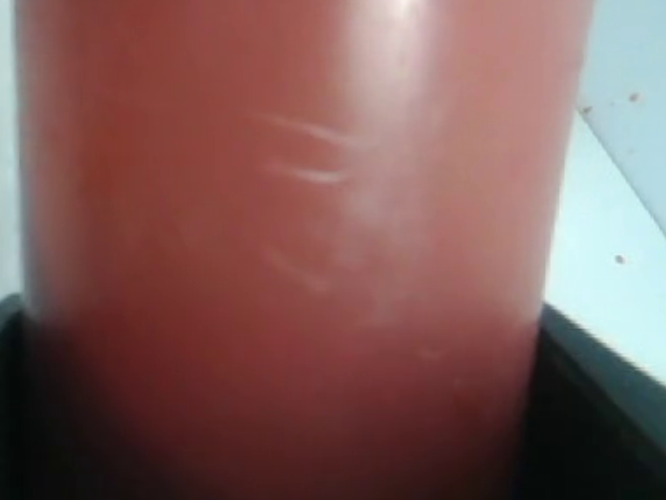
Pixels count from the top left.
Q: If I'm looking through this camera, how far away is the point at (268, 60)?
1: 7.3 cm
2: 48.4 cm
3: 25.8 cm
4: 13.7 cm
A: 1
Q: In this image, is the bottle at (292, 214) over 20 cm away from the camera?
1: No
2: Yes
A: 1
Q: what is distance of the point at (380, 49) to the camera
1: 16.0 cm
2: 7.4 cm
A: 2
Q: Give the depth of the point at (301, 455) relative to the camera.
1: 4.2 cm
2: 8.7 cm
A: 2
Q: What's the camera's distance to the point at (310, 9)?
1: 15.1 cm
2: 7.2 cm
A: 2
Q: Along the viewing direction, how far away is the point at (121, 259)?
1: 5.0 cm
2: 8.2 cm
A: 2
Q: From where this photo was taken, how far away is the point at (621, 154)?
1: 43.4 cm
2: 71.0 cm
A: 1
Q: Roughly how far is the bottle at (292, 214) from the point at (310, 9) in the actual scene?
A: 1.8 cm
